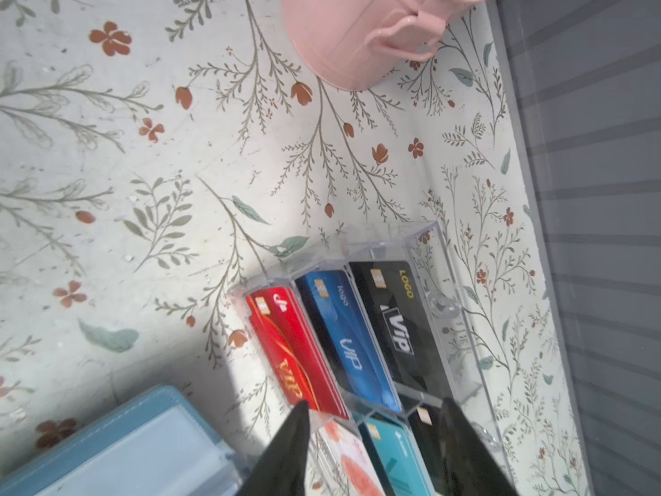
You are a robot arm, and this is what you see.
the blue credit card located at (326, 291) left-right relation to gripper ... left
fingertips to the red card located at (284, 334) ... 4 inches
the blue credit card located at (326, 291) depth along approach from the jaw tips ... 3 inches
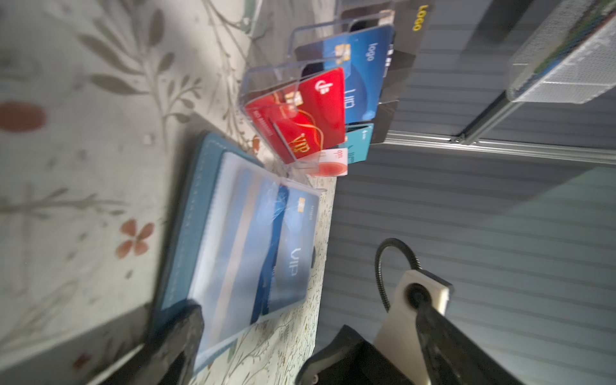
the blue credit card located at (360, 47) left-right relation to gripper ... right
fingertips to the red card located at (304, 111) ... 4 inches
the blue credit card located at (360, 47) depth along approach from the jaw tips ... 3 inches
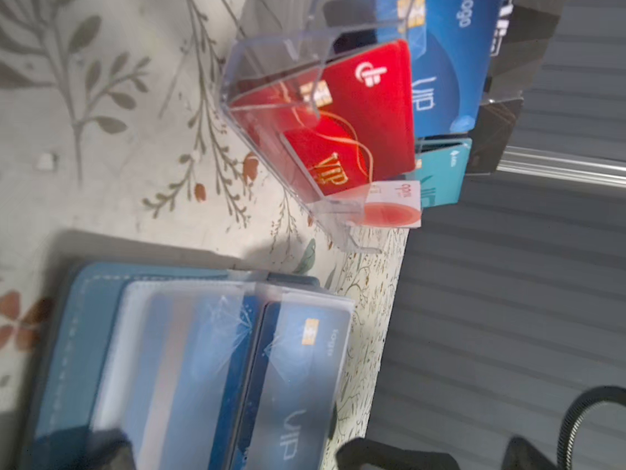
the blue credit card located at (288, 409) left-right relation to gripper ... left
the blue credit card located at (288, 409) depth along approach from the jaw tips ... 2 inches
